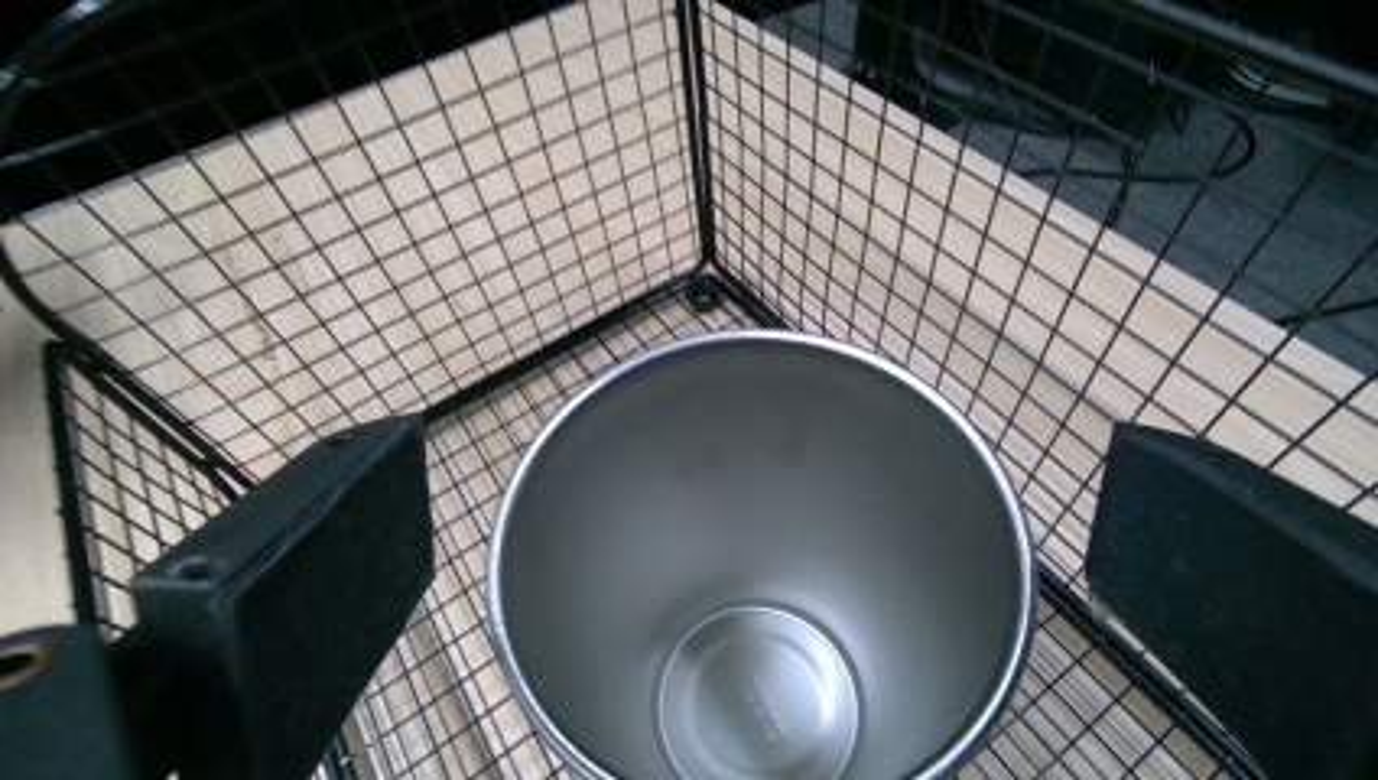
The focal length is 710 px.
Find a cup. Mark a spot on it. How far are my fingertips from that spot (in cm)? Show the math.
Where the fingertips would meet: at (743, 431), depth ≈ 11.2 cm
Cup: at (749, 537), depth ≈ 19.2 cm
Forward = object depth − fingertip depth = 19.2 − 11.2 = 8.0 cm
Right of the fingertips ≈ 0.8 cm
Down from the fingertips ≈ 3.4 cm
Straight-line distance = √(forward² + right² + down²) = √(8.0² + 0.8² + 3.4²) = 8.7 cm
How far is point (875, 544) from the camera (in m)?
0.17
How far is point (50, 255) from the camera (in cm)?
36.7
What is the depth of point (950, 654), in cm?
14.5
